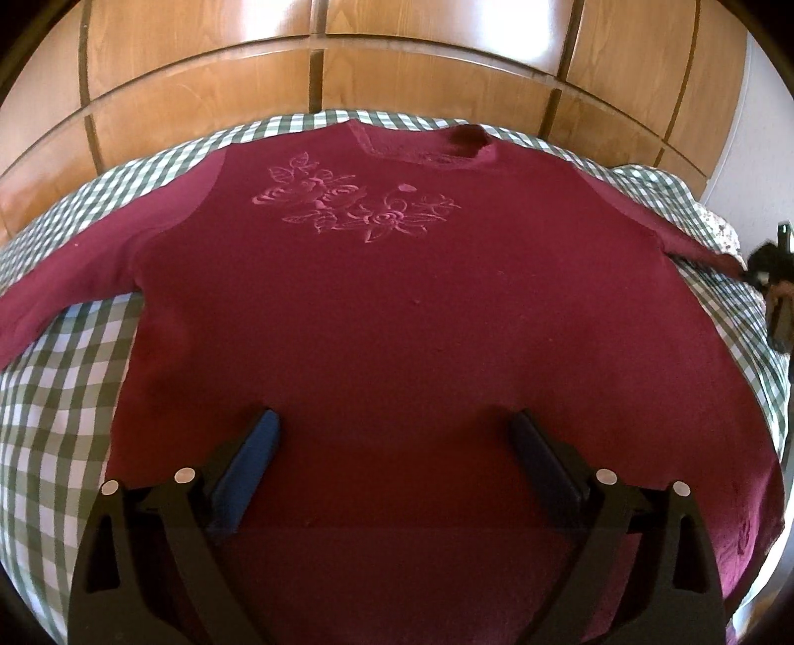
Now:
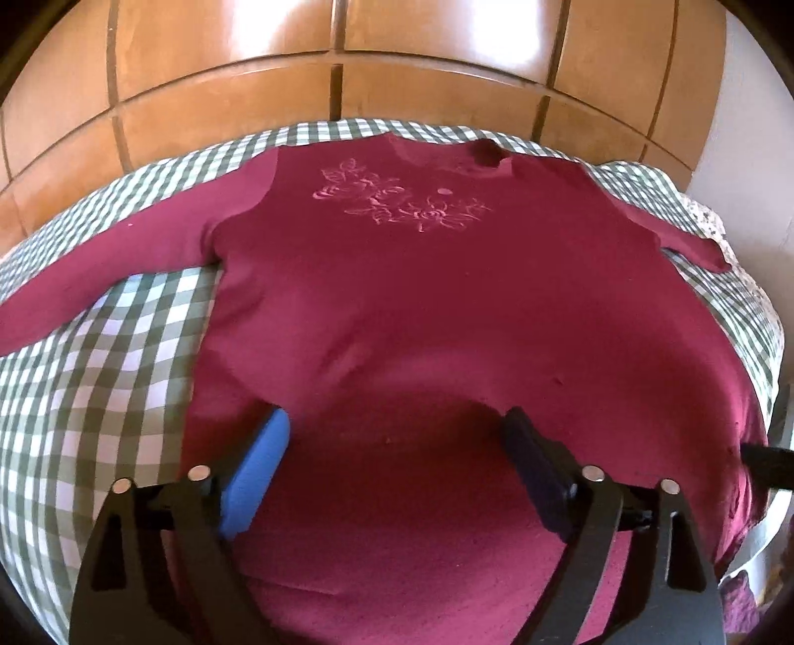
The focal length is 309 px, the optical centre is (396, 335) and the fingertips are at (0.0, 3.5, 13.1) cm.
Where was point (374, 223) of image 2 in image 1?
[315, 231]
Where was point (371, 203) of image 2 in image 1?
[316, 207]
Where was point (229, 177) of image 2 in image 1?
[175, 183]
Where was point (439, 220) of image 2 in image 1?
[395, 224]
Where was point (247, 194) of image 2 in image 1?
[187, 202]
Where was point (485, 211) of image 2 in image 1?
[453, 209]
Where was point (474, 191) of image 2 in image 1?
[442, 186]
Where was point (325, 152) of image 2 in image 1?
[276, 146]
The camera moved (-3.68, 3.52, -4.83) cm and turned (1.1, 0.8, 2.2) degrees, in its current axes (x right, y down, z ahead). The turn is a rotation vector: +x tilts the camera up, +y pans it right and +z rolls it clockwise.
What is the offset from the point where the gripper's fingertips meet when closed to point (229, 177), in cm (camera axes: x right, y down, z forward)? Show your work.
In image 1: (175, 183)
Lens distortion: too large to triangulate
Depth by eye ~ 21.4 cm
Right of the camera ~ -14.6 cm
Down from the camera ~ -13.8 cm
From the fingertips = (right, down, depth) - fingertips = (-14.6, -13.8, 21.4) - (0.0, 3.5, 13.1) = (-14.6, -17.3, 8.3) cm
Would the fingertips close on that exact spot? no
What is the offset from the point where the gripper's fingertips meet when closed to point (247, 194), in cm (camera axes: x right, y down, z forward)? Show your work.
In image 1: (187, 202)
Lens distortion: too large to triangulate
Depth by eye ~ 21.1 cm
Right of the camera ~ -12.1 cm
Down from the camera ~ -11.5 cm
From the fingertips = (right, down, depth) - fingertips = (-12.1, -11.5, 21.1) - (0.0, 3.5, 13.1) = (-12.1, -15.0, 8.0) cm
Would the fingertips close on that exact spot? no
